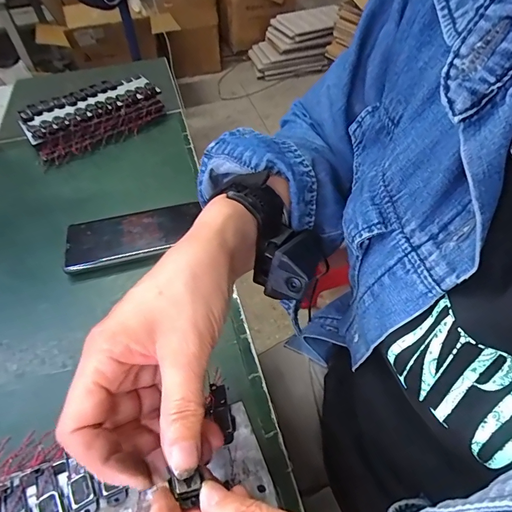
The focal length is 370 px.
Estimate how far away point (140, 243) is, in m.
0.432
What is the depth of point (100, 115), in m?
0.572
